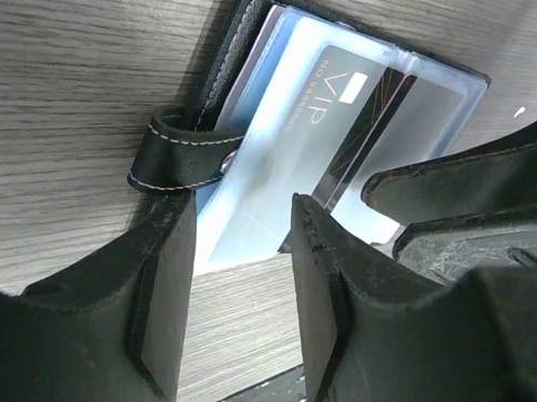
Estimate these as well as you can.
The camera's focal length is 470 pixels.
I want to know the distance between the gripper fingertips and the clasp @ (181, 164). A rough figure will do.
0.03 meters
